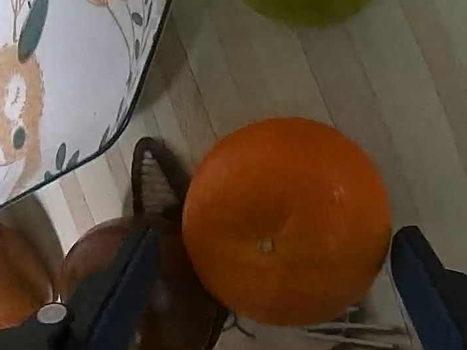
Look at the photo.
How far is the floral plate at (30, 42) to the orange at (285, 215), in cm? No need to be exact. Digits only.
17
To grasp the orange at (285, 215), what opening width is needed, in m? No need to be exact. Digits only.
0.06
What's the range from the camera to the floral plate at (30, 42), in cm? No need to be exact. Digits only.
18
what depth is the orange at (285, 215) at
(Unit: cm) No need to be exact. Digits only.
10
